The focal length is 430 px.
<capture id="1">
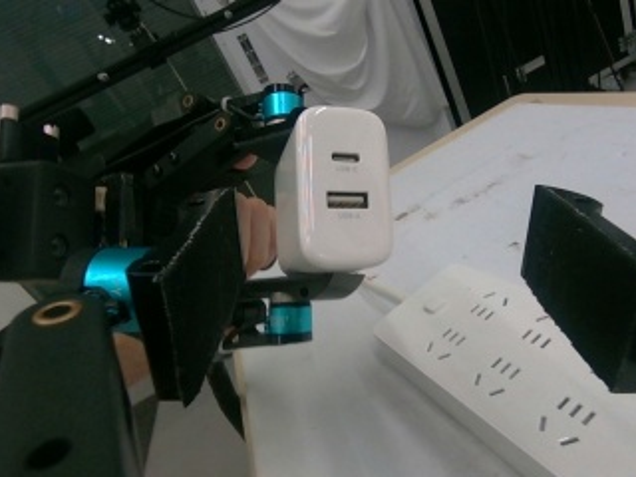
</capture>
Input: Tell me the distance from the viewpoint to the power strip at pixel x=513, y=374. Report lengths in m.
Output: 0.218 meters
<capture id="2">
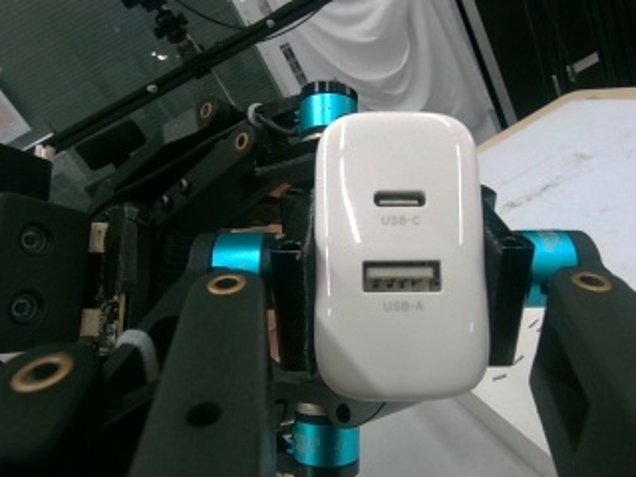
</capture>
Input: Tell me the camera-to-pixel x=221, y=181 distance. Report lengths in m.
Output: 0.125 meters
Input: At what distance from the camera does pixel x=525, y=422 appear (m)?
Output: 0.192 meters
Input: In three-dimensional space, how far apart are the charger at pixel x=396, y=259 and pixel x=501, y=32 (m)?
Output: 1.973 meters
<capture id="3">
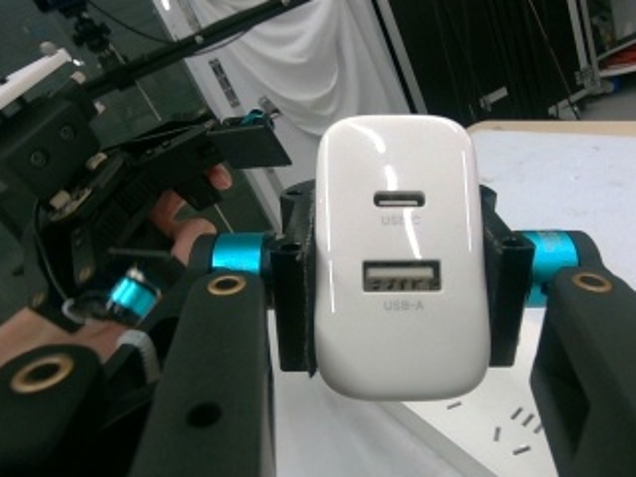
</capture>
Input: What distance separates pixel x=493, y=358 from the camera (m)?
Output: 0.092 meters
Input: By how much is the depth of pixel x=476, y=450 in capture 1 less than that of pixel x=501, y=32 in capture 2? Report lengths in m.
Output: 1.480 meters
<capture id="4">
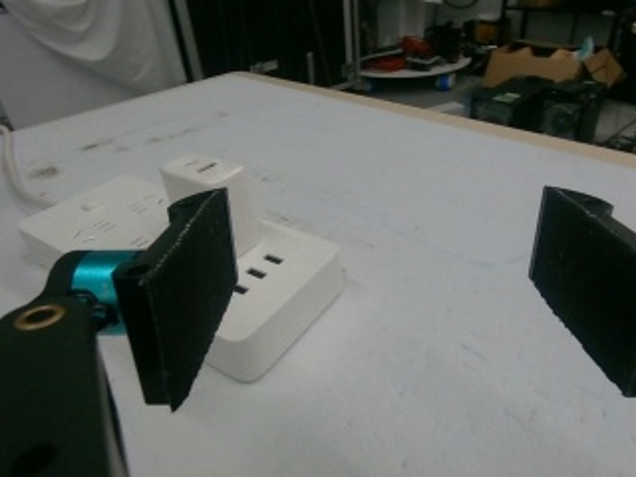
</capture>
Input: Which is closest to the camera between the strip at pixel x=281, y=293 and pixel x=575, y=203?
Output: pixel x=575, y=203
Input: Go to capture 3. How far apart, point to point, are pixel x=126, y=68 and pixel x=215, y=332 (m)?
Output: 1.298 meters
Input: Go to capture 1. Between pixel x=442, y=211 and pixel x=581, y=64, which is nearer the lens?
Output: pixel x=442, y=211
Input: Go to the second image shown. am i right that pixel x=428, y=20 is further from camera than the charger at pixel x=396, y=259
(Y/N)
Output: Y
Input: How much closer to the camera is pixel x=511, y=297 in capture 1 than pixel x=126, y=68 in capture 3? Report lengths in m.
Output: 0.909 meters
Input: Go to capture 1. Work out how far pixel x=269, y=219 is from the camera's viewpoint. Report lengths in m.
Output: 0.245 meters
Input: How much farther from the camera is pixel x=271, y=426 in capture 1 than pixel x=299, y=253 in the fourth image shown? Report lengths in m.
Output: 0.072 meters
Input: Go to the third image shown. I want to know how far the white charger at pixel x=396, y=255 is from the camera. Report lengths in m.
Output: 0.090 meters
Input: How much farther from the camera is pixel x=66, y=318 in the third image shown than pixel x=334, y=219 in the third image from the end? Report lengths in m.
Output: 0.095 meters
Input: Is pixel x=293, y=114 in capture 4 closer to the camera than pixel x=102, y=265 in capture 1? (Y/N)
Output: N
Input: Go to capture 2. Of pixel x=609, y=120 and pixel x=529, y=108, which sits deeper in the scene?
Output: pixel x=529, y=108
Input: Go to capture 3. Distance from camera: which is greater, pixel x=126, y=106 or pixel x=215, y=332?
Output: pixel x=126, y=106
